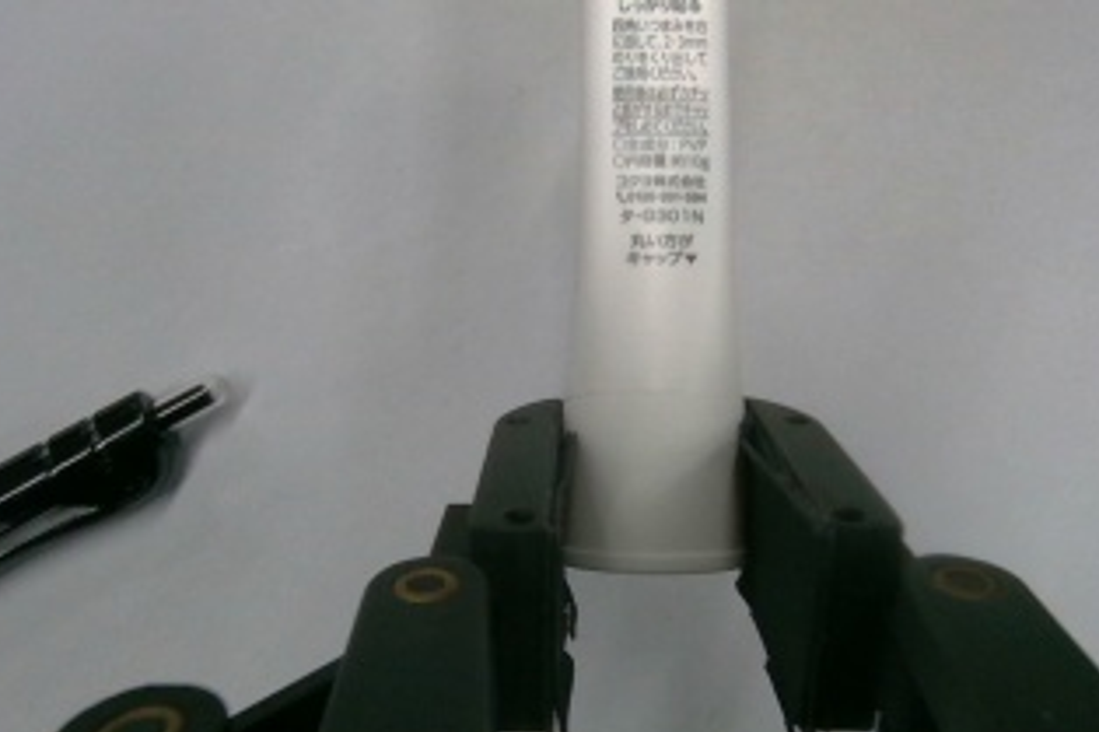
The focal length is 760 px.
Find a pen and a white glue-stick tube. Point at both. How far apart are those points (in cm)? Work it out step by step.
Pen: pixel (82, 474), depth ≈ 12.0 cm
White glue-stick tube: pixel (652, 408), depth ≈ 8.2 cm
Gap in the image plane ≈ 8.7 cm
Depth gap = 12.0 - 8.2 = 3.8 cm
Straight-line distance = √(gap in the image plane² + depth gap²) = √(8.7² + 3.8²) = 9.5 cm
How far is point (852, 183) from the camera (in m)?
0.152
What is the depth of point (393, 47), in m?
0.145
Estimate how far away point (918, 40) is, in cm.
15.8
